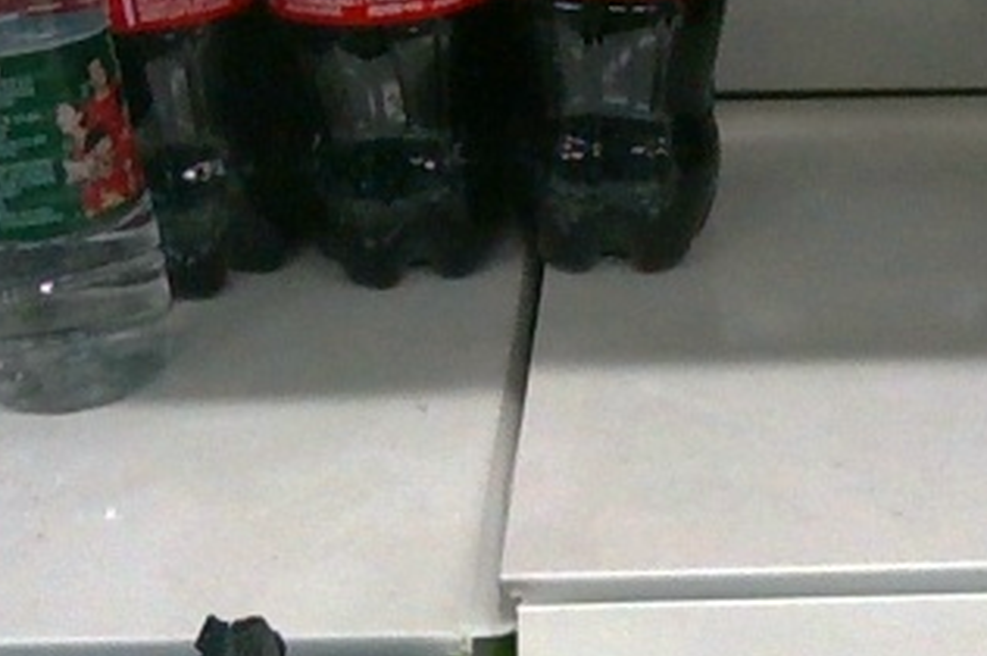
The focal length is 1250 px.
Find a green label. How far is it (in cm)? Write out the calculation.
Location: (23, 135)
Edges: (4, 57), (28, 237)
Apparent size = √((28 − 4)² + (237 − 57)²) = 182 px
True size ≈ 5.2 cm
Distance from the camera = focal length × true size / apparent size = 1250 × 5.2 / 182 = 35.7 cm
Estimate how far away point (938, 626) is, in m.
0.311
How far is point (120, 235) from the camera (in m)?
0.385
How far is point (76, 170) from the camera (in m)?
0.362
